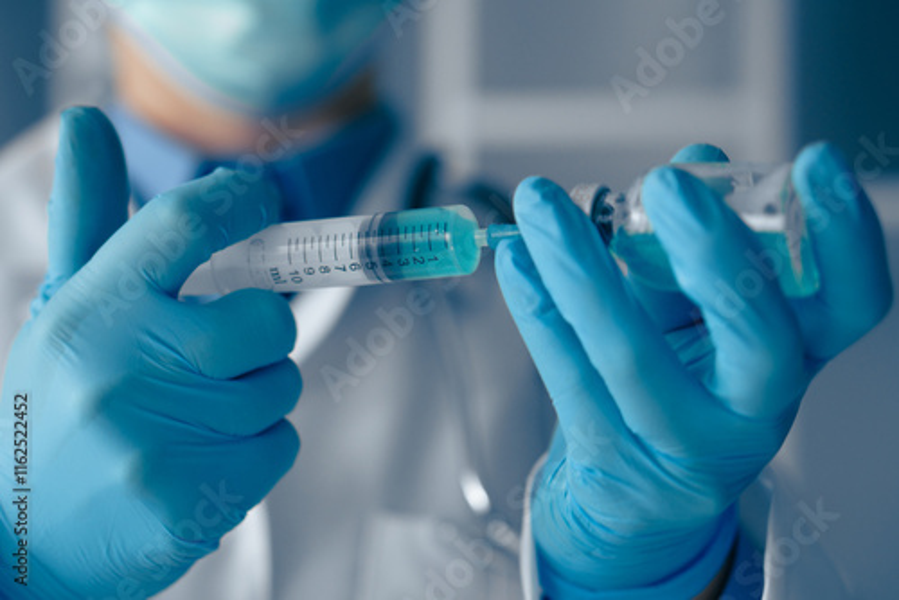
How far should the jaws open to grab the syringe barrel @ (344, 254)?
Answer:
0.7 inches.
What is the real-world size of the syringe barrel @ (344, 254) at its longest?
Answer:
3.1 inches.
